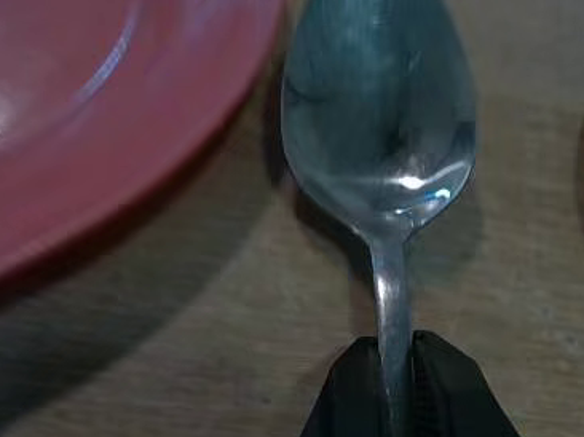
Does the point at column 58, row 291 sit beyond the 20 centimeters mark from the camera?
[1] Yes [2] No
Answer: [2] No
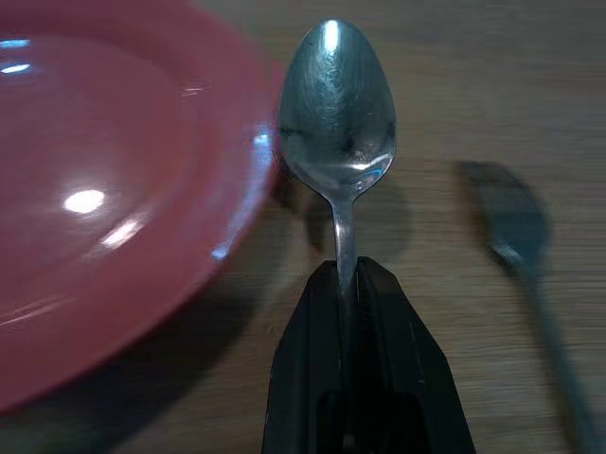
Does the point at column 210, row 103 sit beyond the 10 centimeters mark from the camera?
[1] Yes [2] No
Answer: [1] Yes
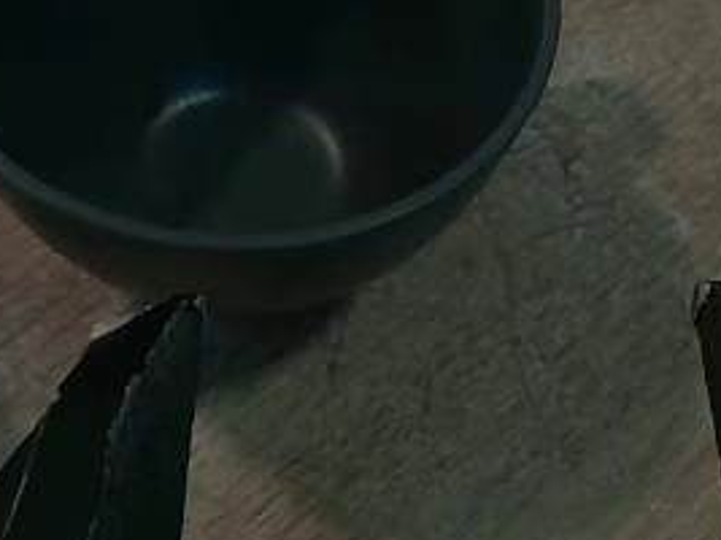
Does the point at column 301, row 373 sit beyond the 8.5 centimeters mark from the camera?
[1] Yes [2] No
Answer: [1] Yes
